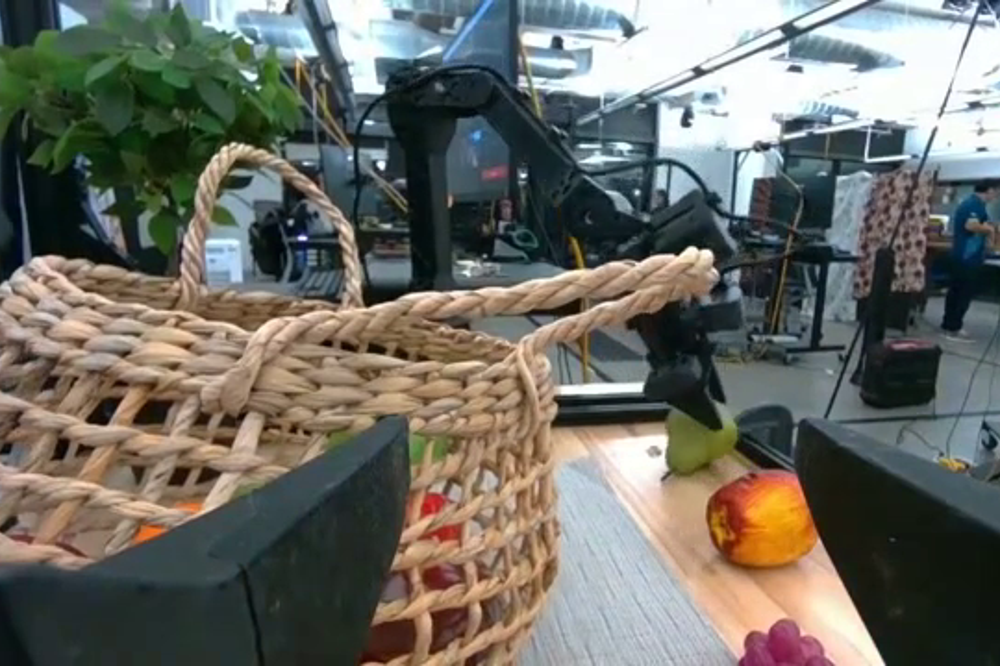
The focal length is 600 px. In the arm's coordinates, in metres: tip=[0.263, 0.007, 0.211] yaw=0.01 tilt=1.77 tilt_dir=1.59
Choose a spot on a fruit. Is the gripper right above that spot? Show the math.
Fruit: pixel (756, 509)
Going straight down, the gripper lands: below the image
Gap right in the image ≈ 0.150 m
Gap up in the image ≈ 0.332 m
Image right, in the arm's axes = (cos(yaw), sin(yaw)) = (cos(0.01), sin(0.01)) = (1.000, 0.010)
Image up, in the arm's axes = (-sin(yaw), cos(yaw)) = (-0.010, 1.000)
Move = gap right · image right + gap up · image up = 0.150 · (1.000, 0.010) + 0.332 · (-0.010, 1.000) = (0.147, 0.334) m
Target = tip + move = (0.263, 0.007) + (0.147, 0.334) = (0.410, 0.341) m
Length of the move = √(0.147² + 0.334²) = 0.365 m
Lined up (within 0.02 m)? 0.365 ≥ 0.02, so no
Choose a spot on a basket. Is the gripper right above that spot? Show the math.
Basket: pixel (163, 389)
Going straight down, the gripper lands: below the image
Gap right in the image ≈ -0.134 m
Gap up in the image ≈ 0.077 m
Image right, in the arm's axes = (cos(yaw), sin(yaw)) = (cos(0.01), sin(0.01)) = (1.000, 0.010)
Image up, in the arm's axes = (-sin(yaw), cos(yaw)) = (-0.010, 1.000)
Move = gap right · image right + gap up · image up = -0.134 · (1.000, 0.010) + 0.077 · (-0.010, 1.000) = (-0.135, 0.076) m
Target = tip + move = (0.263, 0.007) + (-0.135, 0.076) = (0.128, 0.083) m
Length of the move = √((-0.135)² + 0.076²) = 0.155 m
Lined up (within 0.02 m)? 0.155 ≥ 0.02, so no
